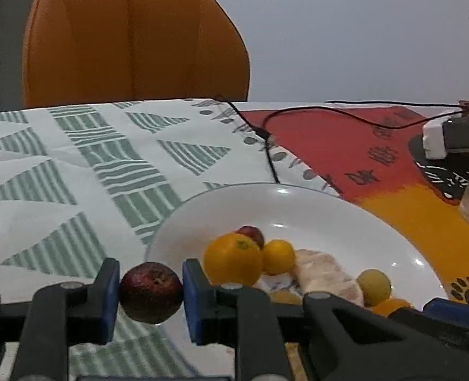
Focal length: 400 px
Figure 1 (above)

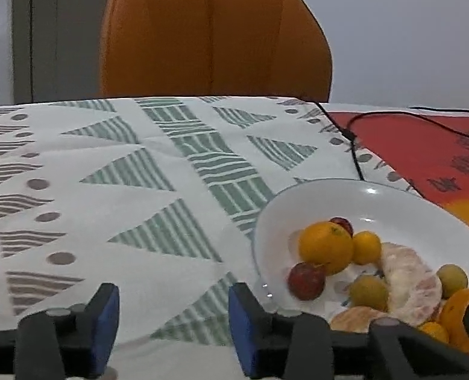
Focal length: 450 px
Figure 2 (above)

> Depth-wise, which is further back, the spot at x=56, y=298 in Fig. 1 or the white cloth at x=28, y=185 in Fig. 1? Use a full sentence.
Between the spot at x=56, y=298 in Fig. 1 and the white cloth at x=28, y=185 in Fig. 1, the object deeper in the scene is the white cloth at x=28, y=185 in Fig. 1.
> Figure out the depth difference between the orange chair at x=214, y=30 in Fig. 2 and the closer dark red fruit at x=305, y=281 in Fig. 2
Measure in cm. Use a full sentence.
The camera's distance to the orange chair at x=214, y=30 in Fig. 2 is greater than its distance to the dark red fruit at x=305, y=281 in Fig. 2 by 52.4 cm.
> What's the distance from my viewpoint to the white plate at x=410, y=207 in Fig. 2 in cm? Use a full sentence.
The white plate at x=410, y=207 in Fig. 2 is at a depth of 35.8 cm.
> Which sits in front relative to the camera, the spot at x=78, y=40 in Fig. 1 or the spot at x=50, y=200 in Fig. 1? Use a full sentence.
Of the spot at x=78, y=40 in Fig. 1 and the spot at x=50, y=200 in Fig. 1, the camera is closer to the spot at x=50, y=200 in Fig. 1.
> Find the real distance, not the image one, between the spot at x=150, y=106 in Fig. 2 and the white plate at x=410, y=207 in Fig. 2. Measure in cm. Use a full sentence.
The spot at x=150, y=106 in Fig. 2 and the white plate at x=410, y=207 in Fig. 2 sit about 30.9 cm from each other.
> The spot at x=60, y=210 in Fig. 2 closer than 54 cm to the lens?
yes
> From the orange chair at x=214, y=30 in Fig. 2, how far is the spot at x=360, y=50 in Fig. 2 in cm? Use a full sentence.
The distance of the orange chair at x=214, y=30 in Fig. 2 from the spot at x=360, y=50 in Fig. 2 is about 55.4 cm.
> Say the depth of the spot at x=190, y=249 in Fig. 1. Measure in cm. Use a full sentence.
The spot at x=190, y=249 in Fig. 1 appears at a camera distance of 25.6 cm.
